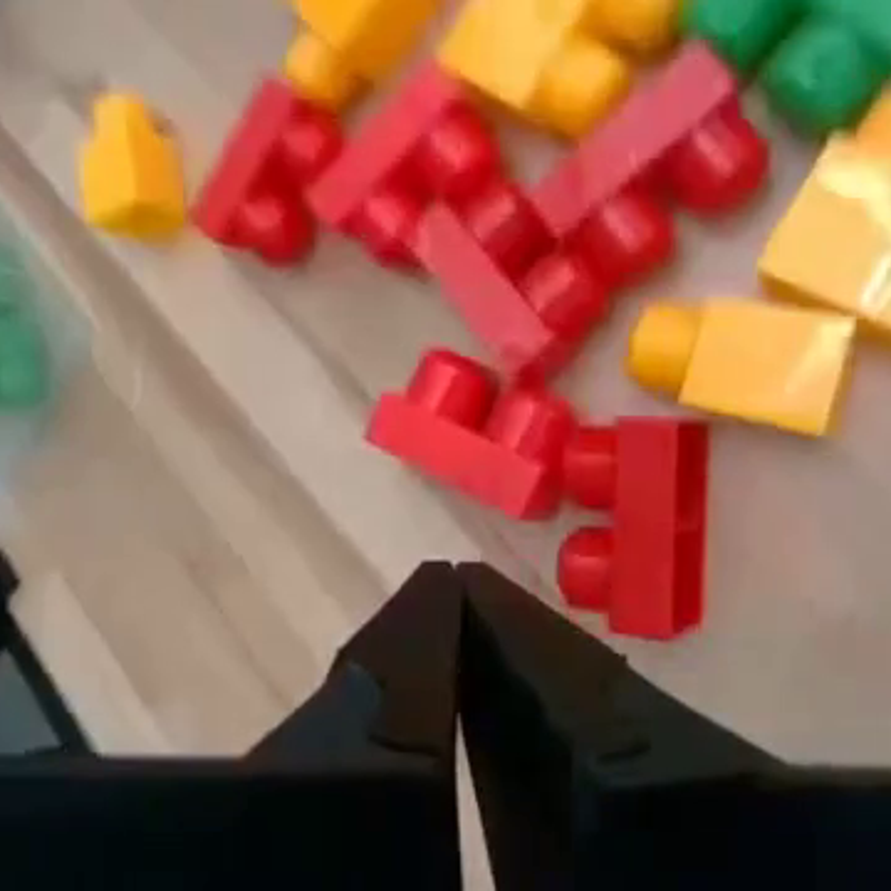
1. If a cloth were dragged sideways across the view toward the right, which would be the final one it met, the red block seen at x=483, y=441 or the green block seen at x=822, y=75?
the green block
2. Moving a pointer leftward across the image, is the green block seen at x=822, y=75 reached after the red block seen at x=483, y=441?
no
